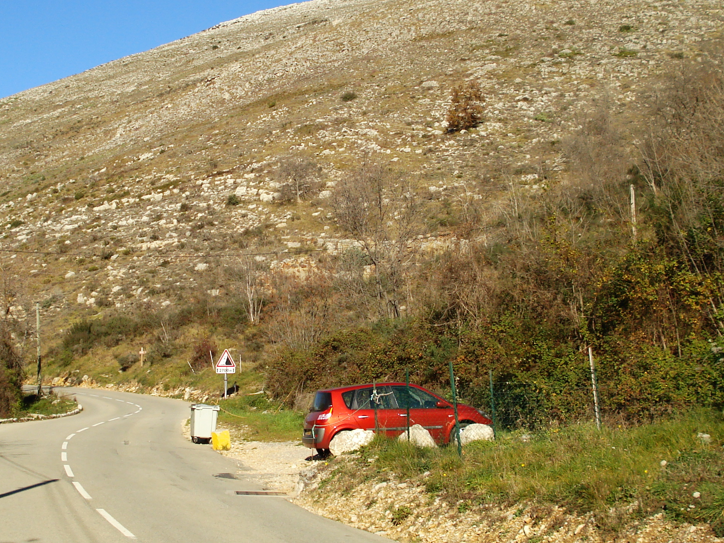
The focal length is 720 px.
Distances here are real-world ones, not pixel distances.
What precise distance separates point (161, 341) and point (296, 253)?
10.3 metres

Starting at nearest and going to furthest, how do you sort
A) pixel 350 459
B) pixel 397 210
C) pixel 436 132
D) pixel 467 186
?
pixel 350 459, pixel 397 210, pixel 467 186, pixel 436 132

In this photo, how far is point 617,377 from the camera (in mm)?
14379

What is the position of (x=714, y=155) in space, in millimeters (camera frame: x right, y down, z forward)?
(8183, -2760, 17653)

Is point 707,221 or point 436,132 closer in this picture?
point 707,221

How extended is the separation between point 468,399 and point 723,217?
706 cm

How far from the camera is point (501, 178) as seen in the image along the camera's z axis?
39435 millimetres

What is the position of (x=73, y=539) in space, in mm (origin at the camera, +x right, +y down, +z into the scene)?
(-3560, 3296, 8880)

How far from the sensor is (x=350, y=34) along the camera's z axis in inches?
2963

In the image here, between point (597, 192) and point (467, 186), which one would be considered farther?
point (467, 186)

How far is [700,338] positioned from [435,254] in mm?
12934

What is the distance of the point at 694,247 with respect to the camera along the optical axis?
688 inches

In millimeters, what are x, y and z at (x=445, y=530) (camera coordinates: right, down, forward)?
(1018, 3221, 9510)

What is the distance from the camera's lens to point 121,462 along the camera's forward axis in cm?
1608

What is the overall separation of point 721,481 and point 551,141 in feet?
122

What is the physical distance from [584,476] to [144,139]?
5919 cm

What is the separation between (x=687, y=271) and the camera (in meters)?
16.8

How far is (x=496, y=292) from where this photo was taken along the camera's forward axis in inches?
815

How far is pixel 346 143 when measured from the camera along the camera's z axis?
1924 inches

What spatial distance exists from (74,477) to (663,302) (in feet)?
42.1

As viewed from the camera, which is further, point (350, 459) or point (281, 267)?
point (281, 267)

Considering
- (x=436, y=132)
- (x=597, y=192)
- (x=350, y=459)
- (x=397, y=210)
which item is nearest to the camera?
(x=350, y=459)

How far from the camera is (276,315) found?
3195cm
